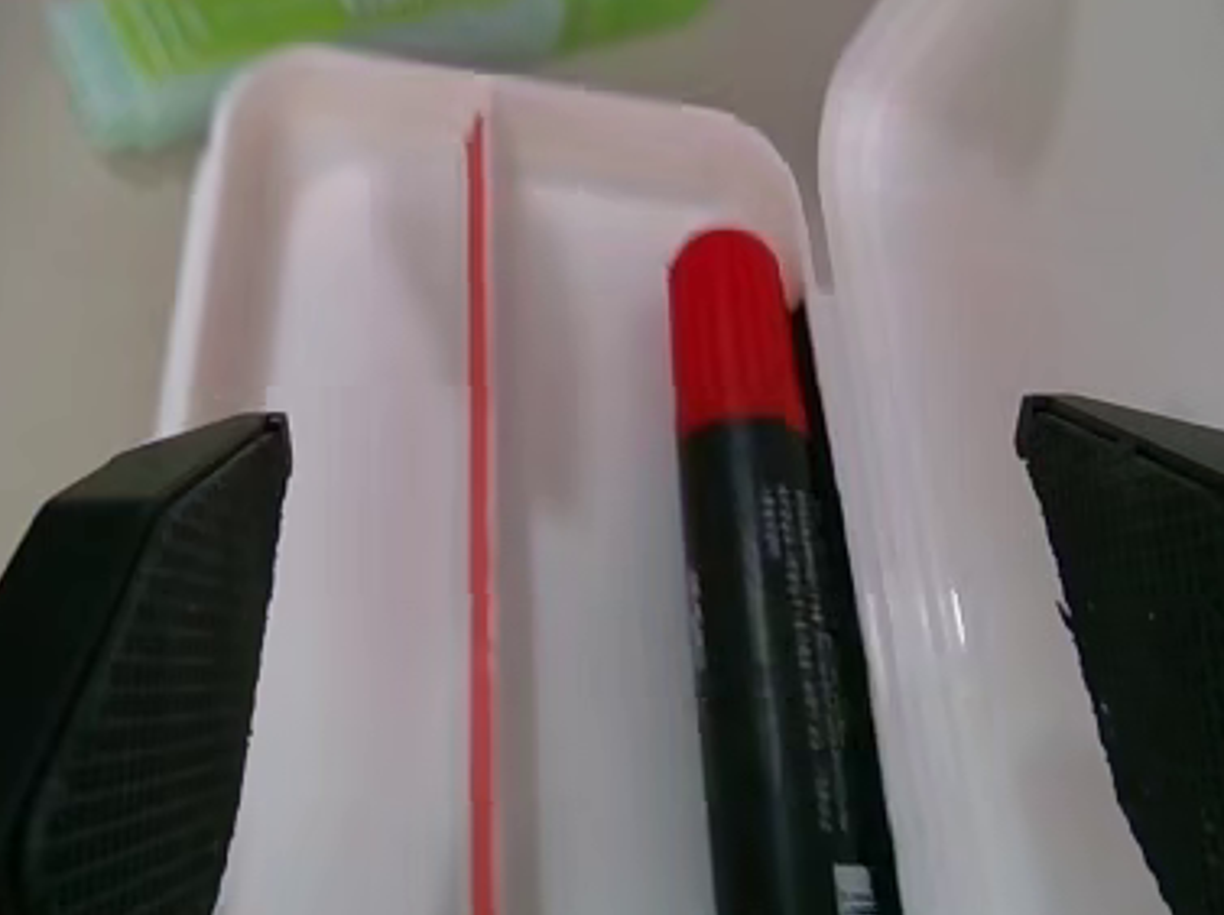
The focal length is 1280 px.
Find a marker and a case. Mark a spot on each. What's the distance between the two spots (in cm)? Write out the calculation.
Marker: at (790, 631), depth ≈ 15.5 cm
Case: at (1001, 206), depth ≈ 15.7 cm
Difference in the image plane ≈ 5.8 cm
Depth difference = 15.7 - 15.5 = 0.2 cm
Distance = sqrt(difference in the image plane^2 + depth difference^2) = sqrt(5.8^2 + 0.2^2) = 5.8 cm
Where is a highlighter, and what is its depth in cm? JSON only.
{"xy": [400, 4], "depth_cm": 20.0}
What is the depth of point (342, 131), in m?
0.190
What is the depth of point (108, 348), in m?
0.171
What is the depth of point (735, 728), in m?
0.152
